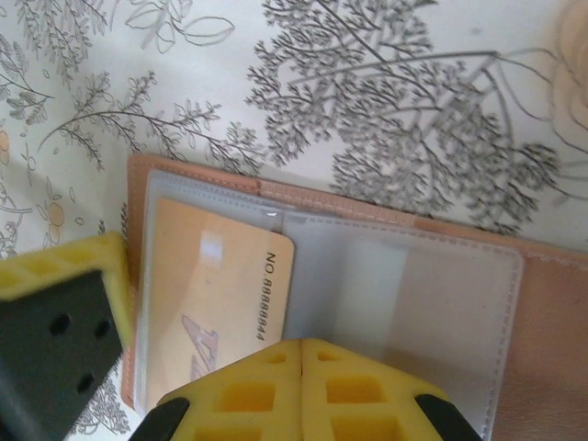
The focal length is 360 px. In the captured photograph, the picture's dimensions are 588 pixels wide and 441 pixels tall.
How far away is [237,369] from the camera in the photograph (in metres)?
0.073

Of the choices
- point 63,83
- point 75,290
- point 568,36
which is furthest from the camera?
point 63,83

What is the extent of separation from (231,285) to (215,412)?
5.6cm

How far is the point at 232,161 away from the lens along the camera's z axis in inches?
4.39

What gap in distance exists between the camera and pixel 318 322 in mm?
101

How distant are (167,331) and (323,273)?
0.232ft

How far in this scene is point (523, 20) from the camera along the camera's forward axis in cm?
7.1

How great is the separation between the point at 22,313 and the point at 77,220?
0.086 metres

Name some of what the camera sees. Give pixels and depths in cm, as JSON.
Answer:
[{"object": "thin tan-orange rectangular card", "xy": [216, 294], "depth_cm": 11.8}, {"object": "salmon-brown leather-like card holder", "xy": [551, 312], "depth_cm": 7.4}]

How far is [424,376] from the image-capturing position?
0.088 metres

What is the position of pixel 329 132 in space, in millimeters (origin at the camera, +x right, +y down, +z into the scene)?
(9, -23, 94)

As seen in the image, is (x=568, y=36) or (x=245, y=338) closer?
(x=568, y=36)

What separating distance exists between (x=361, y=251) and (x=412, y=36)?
0.172 ft

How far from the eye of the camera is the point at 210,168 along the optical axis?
116 mm

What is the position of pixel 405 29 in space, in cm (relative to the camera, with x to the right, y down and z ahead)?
(2.5, -4.4, 8.2)

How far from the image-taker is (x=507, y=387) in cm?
7.9

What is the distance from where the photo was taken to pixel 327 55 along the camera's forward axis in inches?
3.63

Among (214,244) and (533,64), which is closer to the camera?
(533,64)
